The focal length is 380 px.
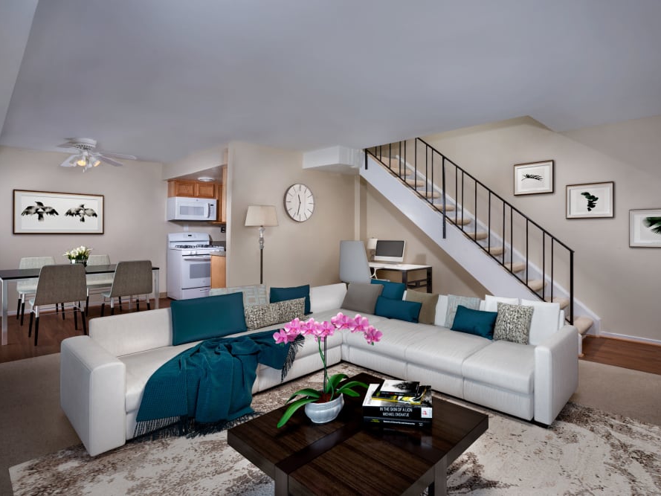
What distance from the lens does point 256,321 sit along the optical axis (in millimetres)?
3463

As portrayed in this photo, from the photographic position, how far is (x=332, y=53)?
271 centimetres

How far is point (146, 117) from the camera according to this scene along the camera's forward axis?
4.26 m

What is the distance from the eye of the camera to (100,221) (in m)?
6.57

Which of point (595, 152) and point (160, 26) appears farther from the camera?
point (595, 152)

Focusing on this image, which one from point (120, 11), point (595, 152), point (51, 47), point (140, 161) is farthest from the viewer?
point (140, 161)

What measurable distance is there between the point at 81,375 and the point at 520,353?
2916mm

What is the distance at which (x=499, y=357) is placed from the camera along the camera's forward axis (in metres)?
2.76

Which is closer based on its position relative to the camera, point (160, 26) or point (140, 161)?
point (160, 26)

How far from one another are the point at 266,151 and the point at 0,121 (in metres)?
2.94

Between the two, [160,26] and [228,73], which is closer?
[160,26]

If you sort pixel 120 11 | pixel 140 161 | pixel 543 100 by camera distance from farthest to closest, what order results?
pixel 140 161, pixel 543 100, pixel 120 11

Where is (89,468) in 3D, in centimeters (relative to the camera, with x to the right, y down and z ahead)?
(-131, 121, 211)

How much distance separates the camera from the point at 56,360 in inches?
153

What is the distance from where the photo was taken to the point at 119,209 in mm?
6789

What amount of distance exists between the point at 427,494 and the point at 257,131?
4.19 metres

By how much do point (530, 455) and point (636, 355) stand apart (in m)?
2.66

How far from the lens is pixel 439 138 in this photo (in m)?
6.28

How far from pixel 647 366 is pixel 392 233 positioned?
401cm

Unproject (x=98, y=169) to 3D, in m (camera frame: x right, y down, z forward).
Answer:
(-3.95, -1.34, 6.59)

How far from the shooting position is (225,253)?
618cm

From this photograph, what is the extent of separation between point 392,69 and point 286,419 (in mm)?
2578

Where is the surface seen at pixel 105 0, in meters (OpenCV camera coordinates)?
(-1.20, -1.32, 2.06)
